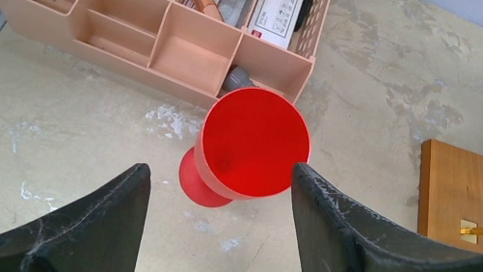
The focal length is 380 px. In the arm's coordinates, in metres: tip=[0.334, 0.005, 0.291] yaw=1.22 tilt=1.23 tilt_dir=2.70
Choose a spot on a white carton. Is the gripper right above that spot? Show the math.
White carton: at (278, 8)
Where the gripper would land: (166, 227)
Gap right in the picture ≈ 0.116 m
Gap up in the picture ≈ 0.262 m
Picture right, in the arm's axes = (cos(yaw), sin(yaw)) = (cos(1.22), sin(1.22)) = (0.344, 0.939)
Picture up, in the arm's axes = (-sin(yaw), cos(yaw)) = (-0.939, 0.344)
Move = gap right × picture right + gap up × picture up = 0.116 × (0.344, 0.939) + 0.262 × (-0.939, 0.344) = (-0.206, 0.199) m
Target = tip + move = (0.334, 0.005) + (-0.206, 0.199) = (0.128, 0.204) m
Length of the move = √((-0.206)² + 0.199²) = 0.286 m
Lined up (within 0.02 m)? 0.286 ≥ 0.02, so no
